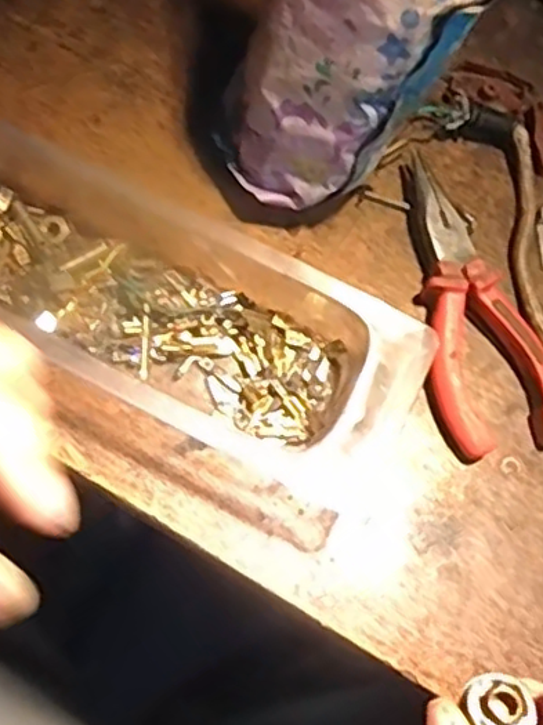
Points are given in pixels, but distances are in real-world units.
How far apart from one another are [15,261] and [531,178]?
25.3cm

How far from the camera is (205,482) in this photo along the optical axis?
333 mm

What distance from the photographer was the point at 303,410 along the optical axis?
13.51 inches

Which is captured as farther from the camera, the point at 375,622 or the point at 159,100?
the point at 159,100

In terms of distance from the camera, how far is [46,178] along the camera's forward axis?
1.159ft

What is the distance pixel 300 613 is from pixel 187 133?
23.4 centimetres

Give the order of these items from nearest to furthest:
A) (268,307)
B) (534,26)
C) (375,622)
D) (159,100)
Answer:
(375,622) → (268,307) → (159,100) → (534,26)

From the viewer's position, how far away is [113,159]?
37.5 centimetres

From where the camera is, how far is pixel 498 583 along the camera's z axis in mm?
333

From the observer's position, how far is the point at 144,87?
39.7cm

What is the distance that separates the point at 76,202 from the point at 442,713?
0.832 ft

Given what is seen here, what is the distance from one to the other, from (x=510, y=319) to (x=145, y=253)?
167 millimetres

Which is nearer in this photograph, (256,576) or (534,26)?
(256,576)

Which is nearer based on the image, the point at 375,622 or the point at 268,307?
the point at 375,622

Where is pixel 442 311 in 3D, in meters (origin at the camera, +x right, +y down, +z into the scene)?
(0.077, -0.023, 0.359)

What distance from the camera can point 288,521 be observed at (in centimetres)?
33.2

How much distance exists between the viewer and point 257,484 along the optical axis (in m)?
0.335

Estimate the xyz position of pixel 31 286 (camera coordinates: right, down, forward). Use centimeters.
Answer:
(-10.8, -3.4, 34.4)

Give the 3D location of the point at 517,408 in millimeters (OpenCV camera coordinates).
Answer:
(110, 20, 363)

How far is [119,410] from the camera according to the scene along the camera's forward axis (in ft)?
1.111

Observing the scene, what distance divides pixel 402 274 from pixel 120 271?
0.438 ft

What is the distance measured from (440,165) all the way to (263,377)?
0.148m

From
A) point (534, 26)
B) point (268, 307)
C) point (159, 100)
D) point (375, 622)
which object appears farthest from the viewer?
point (534, 26)
